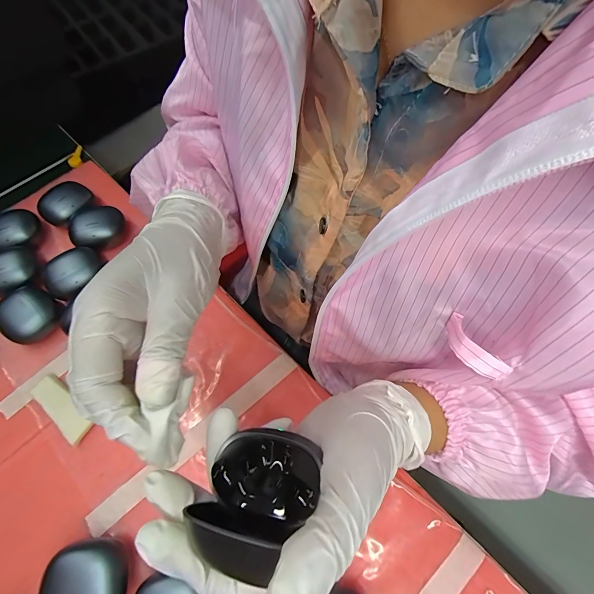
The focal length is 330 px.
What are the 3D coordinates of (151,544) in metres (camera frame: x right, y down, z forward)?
(-0.062, 0.105, 0.141)

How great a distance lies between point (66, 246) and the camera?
0.37m

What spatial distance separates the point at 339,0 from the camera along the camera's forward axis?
0.13m

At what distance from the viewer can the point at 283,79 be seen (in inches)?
7.38

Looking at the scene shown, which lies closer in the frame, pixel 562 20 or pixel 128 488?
pixel 562 20

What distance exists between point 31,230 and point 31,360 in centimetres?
14.9

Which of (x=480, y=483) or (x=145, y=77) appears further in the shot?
(x=145, y=77)

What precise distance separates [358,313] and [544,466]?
0.465 ft

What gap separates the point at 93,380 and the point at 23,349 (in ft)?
0.79

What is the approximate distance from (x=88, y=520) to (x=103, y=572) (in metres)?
0.05

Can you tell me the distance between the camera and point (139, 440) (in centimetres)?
14.5

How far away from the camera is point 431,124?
5.54 inches

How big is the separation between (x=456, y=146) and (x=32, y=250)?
0.42 metres

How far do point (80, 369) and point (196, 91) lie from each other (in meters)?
0.25

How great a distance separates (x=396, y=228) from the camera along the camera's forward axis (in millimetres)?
135

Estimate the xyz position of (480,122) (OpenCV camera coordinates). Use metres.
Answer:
(0.063, -0.061, 0.111)

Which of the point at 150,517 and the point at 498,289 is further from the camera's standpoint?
the point at 150,517

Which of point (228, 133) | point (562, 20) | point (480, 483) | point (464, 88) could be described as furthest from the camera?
point (228, 133)

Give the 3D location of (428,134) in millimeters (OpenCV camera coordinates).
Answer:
(58, -72, 142)

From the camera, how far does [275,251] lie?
25.6 centimetres

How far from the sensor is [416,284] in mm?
182

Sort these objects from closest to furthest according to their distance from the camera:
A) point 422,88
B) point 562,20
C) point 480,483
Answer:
1. point 562,20
2. point 422,88
3. point 480,483

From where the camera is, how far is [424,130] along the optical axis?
0.471 feet
